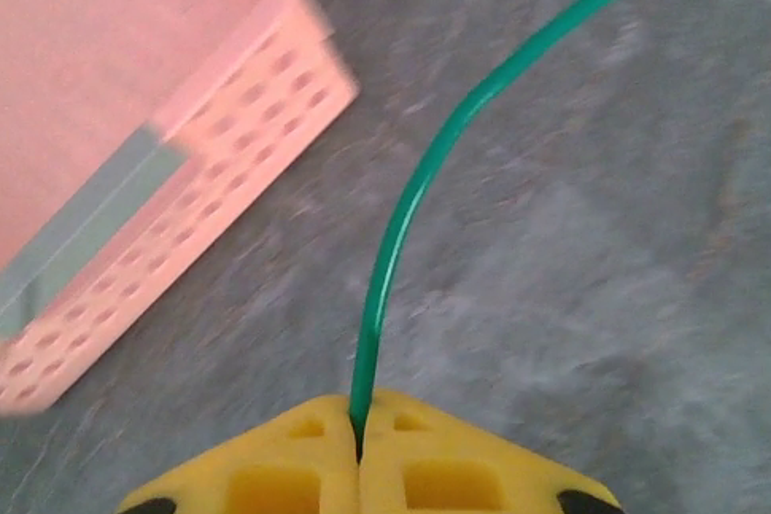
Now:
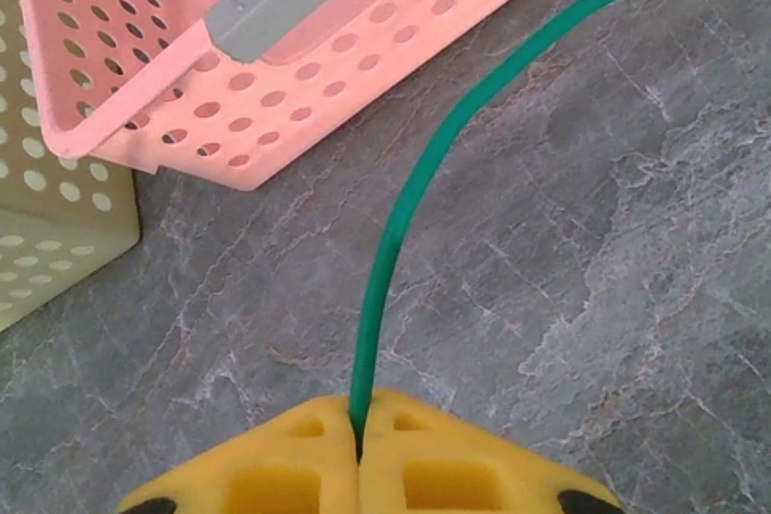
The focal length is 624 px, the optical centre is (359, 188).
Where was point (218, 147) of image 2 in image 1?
[4, 388]
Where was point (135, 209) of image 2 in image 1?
out of view
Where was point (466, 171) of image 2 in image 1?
[229, 361]
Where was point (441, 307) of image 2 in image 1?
hidden
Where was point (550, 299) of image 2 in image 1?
hidden
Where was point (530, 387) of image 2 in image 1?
out of view
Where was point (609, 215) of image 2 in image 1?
[338, 381]
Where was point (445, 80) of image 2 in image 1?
[202, 285]
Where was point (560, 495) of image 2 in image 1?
on the gripper
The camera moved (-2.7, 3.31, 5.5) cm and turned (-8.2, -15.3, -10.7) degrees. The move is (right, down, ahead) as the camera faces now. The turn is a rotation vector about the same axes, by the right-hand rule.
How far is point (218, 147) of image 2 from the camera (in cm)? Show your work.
Match in image 1: (4, 388)
Lens distortion: small
Without the rotation = (4, 388) rotated by (8.2, 15.3, 10.7) degrees = (187, 232)
Parallax in y = 232 − 147 = 85 px
Pixels from centre = 232 − 188 = 44 px
Depth = (focal length × move down − pixels from centre × move ahead) / parallax = (624 × 3.31 − 44 × 5.5) / 85 = (2065.44 − 242) / 85 = 1823.44 / 85 = 21.5 cm
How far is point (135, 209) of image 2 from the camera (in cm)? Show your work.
Match in image 1: out of view, so can't triangulate
Estimated depth ≈ 27.6 cm
